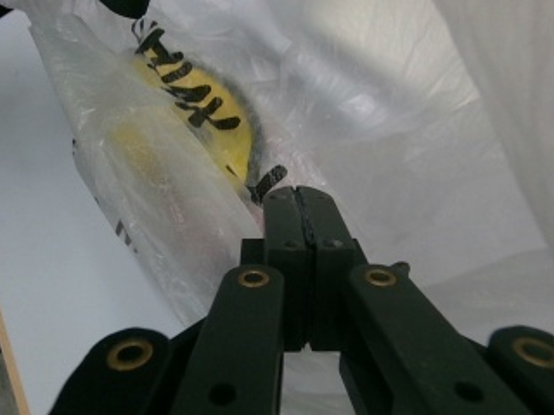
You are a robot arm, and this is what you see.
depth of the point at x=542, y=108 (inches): 9
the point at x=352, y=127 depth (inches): 10
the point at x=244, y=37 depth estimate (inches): 12
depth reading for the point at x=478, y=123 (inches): 9
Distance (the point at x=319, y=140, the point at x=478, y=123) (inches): 4
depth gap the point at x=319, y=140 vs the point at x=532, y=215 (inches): 2
